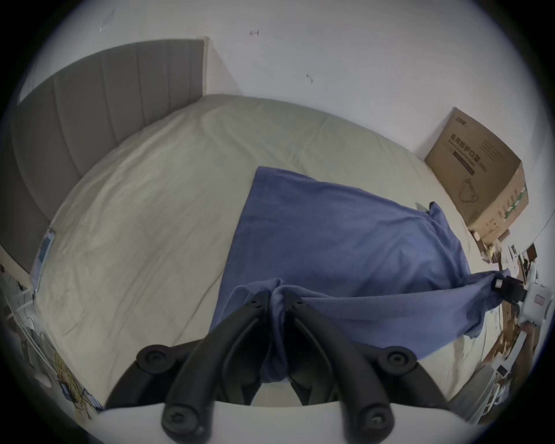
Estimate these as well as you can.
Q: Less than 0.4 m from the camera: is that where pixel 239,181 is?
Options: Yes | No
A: Yes
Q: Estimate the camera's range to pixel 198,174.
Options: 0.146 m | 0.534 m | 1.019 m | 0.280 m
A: 0.280 m
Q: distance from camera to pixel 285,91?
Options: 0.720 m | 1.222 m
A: 0.720 m
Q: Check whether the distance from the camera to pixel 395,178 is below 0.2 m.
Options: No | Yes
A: No
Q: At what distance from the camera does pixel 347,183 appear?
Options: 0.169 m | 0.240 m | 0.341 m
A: 0.341 m
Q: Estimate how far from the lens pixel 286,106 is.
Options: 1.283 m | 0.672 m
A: 0.672 m
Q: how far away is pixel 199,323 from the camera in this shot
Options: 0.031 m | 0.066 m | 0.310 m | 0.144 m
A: 0.144 m
